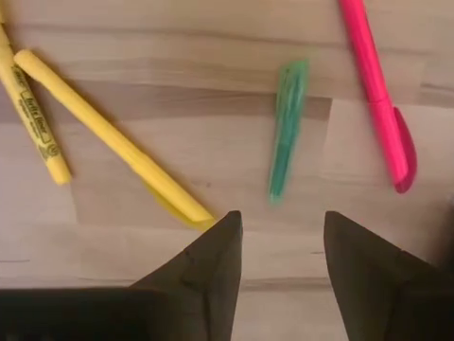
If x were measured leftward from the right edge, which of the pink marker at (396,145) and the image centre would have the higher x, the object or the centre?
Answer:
The centre.
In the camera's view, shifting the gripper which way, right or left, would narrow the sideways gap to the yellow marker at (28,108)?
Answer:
Left.
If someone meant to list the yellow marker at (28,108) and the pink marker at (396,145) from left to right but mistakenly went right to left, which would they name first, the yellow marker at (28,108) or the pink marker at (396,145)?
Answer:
The pink marker.
